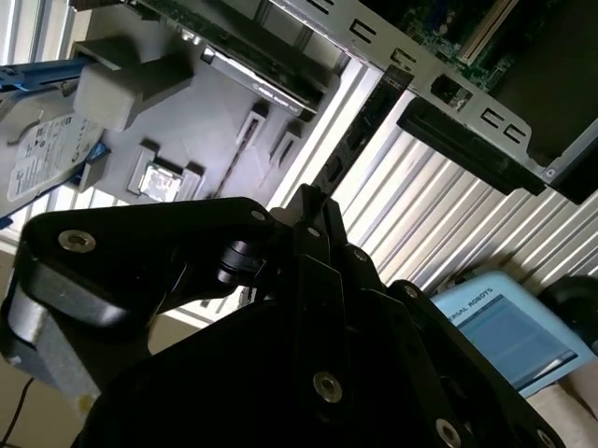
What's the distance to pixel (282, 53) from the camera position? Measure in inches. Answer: 12.3 in.
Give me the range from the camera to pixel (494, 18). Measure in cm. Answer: 28.6 cm.
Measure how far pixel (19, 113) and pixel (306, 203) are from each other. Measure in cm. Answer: 19.3 cm.
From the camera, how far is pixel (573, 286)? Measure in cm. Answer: 43.9 cm.
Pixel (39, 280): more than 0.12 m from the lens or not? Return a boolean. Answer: False
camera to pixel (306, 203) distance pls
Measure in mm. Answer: 140 mm.
